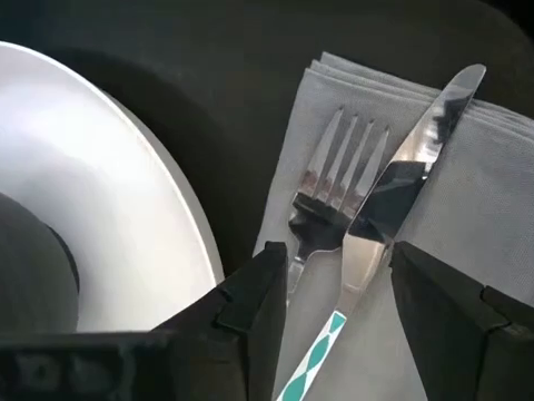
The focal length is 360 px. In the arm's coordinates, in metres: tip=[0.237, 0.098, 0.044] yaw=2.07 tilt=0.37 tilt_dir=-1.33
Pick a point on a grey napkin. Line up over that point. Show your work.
Grey napkin: pixel (493, 212)
Spot straight below the gripper: (376, 218)
Error right in the image ~ 0.042 m
Error up in the image ~ 0.010 m
Image right, in the arm's axes = (cos(yaw), sin(yaw)) = (cos(2.07), sin(2.07)) = (-0.479, 0.878)
Image up, in the arm's axes = (-sin(yaw), cos(yaw)) = (-0.878, -0.479)
Move = error right * image right + error up * image up = 0.042 * (-0.479, 0.878) + 0.010 * (-0.878, -0.479) = (-0.029, 0.032) m
Target = tip + move = (0.237, 0.098) + (-0.029, 0.032) = (0.208, 0.130) m
Distance to move = sqrt((-0.029)**2 + 0.032**2) = 0.043 m
Lined up before moving (within 0.02 m)? 0.043 >= 0.02, so no
